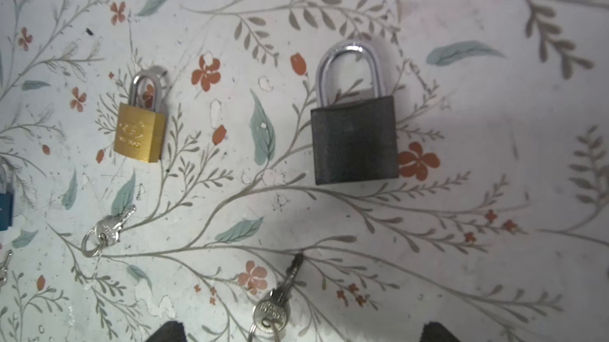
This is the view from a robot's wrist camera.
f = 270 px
Input: If the dark grey padlock located at (355, 139) drifted to the right in the image, would it gain clearance from the brass padlock located at (140, 133)?
Output: yes
Input: Were the dark grey padlock located at (355, 139) swapped with the brass padlock located at (140, 133), would the dark grey padlock located at (355, 139) move toward the left side of the frame?
Output: yes
